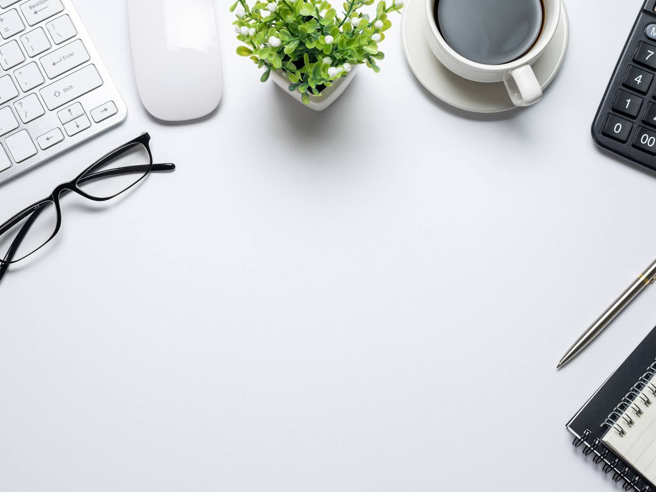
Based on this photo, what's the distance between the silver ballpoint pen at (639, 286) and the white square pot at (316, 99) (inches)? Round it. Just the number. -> 9
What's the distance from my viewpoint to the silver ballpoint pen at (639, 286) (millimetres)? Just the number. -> 462
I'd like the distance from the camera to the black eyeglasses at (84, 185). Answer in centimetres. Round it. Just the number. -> 46
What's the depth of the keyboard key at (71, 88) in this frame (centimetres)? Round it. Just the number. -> 45
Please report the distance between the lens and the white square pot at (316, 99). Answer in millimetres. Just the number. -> 441
